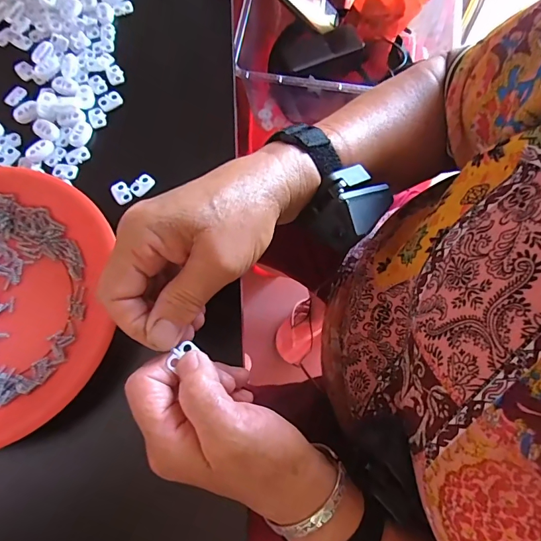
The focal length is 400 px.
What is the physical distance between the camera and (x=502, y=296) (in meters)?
0.19

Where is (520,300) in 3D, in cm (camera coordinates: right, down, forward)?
(11.9, 1.4, 18.6)

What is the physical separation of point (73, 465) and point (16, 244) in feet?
1.12

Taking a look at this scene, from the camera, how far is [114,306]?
0.701 feet

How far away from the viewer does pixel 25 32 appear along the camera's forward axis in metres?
0.37

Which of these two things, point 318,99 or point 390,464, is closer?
point 390,464

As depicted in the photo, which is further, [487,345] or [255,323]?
[255,323]

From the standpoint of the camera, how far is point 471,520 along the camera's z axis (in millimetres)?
190

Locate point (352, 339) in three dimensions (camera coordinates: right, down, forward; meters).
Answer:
(0.066, 0.056, 0.319)

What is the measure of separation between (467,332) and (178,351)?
15.7 centimetres

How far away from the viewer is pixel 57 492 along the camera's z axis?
48.7 cm

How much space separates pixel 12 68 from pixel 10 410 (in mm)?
290

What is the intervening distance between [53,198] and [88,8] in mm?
197

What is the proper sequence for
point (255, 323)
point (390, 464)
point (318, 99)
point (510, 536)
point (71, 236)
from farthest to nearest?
1. point (255, 323)
2. point (318, 99)
3. point (71, 236)
4. point (390, 464)
5. point (510, 536)

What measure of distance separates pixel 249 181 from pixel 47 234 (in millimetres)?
178

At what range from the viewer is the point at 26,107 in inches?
13.56

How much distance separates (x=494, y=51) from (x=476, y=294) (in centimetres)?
15.7

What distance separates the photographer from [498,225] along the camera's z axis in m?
0.20

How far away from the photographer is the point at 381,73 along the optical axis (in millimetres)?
704

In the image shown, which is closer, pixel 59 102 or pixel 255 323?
pixel 59 102

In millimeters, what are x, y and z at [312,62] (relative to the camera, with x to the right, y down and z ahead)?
(68, -331, 645)

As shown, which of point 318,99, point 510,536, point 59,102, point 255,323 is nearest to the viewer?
point 510,536

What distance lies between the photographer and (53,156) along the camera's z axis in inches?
13.11
